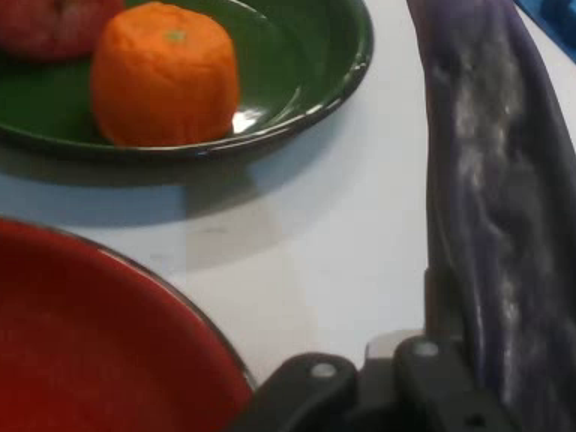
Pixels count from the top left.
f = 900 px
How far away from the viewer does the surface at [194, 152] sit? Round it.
14 in.
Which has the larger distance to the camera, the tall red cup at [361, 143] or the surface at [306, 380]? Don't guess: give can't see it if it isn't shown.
can't see it
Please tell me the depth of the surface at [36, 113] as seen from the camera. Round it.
16 in.
